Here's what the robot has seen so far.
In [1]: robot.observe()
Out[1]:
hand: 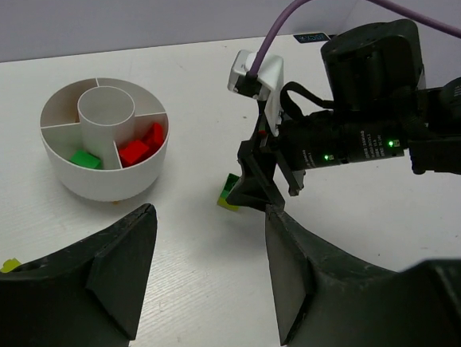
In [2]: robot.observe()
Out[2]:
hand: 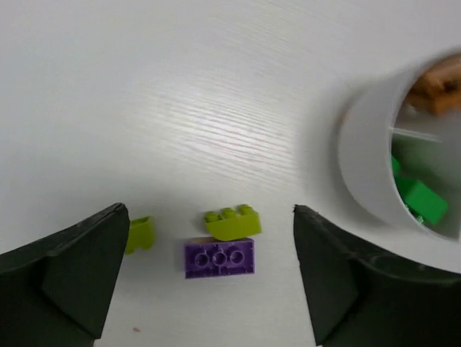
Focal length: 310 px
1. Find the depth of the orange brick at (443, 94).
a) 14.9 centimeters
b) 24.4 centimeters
b)
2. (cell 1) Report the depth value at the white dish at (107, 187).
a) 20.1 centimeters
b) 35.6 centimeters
b)
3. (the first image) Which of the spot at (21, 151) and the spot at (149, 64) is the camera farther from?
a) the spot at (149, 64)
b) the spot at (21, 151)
a)
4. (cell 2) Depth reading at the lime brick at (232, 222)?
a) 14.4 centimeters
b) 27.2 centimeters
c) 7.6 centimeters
b)
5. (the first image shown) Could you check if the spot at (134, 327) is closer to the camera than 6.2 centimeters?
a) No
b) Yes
a)
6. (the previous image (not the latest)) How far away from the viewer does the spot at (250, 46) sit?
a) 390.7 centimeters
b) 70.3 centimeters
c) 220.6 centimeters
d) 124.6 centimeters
b)
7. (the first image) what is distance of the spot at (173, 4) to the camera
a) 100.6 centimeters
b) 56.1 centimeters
b)
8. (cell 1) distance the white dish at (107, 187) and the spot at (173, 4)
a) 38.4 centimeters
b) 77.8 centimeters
a)
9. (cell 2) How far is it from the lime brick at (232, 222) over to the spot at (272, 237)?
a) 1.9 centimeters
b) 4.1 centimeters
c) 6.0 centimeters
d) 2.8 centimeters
c)
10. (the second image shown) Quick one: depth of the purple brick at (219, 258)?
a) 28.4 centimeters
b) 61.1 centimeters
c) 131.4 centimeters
a)
